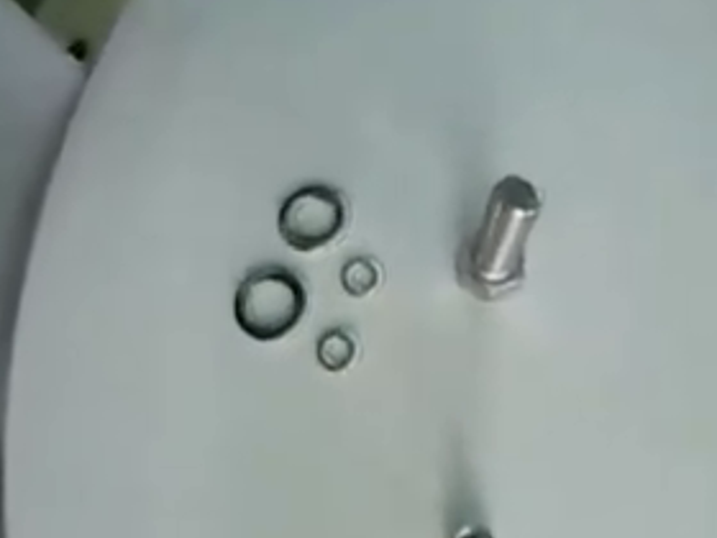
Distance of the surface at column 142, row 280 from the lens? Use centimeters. Roughly 26.0 centimeters from the viewpoint.
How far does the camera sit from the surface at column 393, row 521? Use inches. About 8.1 inches from the camera.
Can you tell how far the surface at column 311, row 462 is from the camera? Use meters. That's 0.218 meters.
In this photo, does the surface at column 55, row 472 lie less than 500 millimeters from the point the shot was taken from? yes
